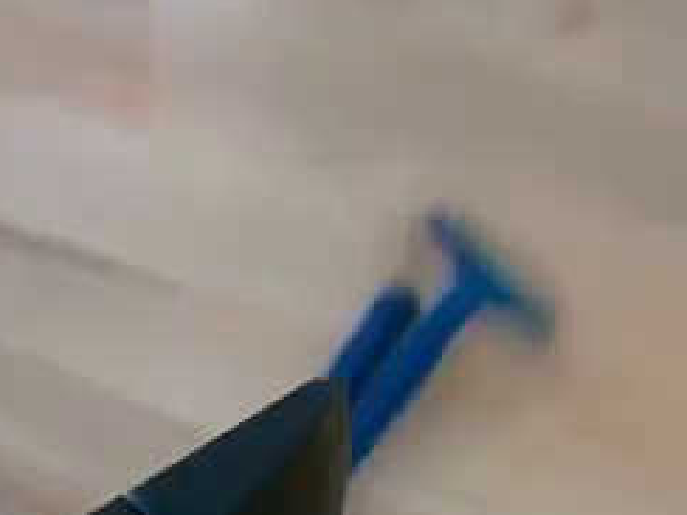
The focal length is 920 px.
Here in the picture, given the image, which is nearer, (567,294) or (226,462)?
(226,462)

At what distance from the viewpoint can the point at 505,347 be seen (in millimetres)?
231

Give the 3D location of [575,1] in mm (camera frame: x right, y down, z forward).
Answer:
(52, -57, 200)

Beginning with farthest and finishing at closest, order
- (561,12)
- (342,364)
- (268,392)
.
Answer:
(268,392) → (342,364) → (561,12)

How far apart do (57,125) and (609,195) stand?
0.184 meters

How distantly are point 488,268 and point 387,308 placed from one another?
1.22 inches

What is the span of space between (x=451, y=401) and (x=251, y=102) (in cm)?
9.8

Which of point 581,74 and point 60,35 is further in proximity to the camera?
point 60,35

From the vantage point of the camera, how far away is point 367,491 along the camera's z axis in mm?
270

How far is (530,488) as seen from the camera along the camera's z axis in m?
0.236

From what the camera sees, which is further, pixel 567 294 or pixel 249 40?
pixel 249 40

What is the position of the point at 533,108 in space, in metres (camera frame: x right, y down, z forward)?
(0.045, -0.035, 0.212)

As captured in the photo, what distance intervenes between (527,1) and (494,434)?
11.0 centimetres

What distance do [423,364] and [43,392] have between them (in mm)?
166

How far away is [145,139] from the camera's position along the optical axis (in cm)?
28.9

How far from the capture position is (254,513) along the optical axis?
7.7cm

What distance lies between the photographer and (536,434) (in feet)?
0.759

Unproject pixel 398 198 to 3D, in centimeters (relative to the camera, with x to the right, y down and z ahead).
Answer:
(1.5, -1.5, 24.0)

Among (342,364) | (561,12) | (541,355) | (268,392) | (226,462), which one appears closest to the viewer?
(226,462)

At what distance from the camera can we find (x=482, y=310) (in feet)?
0.762

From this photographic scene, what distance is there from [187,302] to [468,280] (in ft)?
0.330

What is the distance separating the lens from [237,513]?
0.074m

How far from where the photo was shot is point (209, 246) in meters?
0.283
